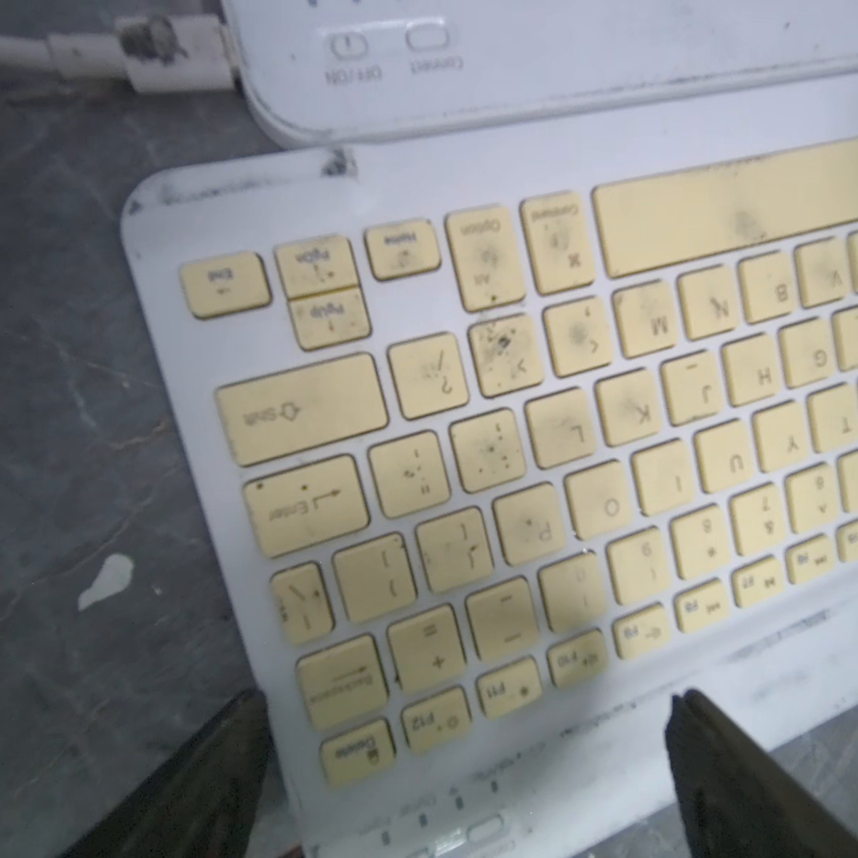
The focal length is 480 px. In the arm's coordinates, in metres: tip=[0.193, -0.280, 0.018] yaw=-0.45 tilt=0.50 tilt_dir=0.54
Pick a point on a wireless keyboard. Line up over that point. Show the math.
Wireless keyboard: pixel (632, 395)
Spot straight below the gripper: (460, 678)
Gap right in the picture ≈ 0.039 m
Gap up in the picture ≈ 0.058 m
Picture right, in the arm's axes = (cos(yaw), sin(yaw)) = (cos(-0.45), sin(-0.45)) = (0.900, -0.435)
Picture up, in the arm's axes = (-sin(yaw), cos(yaw)) = (0.435, 0.900)
Move = gap right × picture right + gap up × picture up = 0.039 × (0.900, -0.435) + 0.058 × (0.435, 0.900) = (0.060, 0.035) m
Goal = tip + move = (0.193, -0.280) + (0.060, 0.035) = (0.253, -0.245) m
Length of the move = √(0.060² + 0.035²) = 0.069 m
Lined up before the move (within 0.02 m)? 0.069 ≥ 0.02, so no
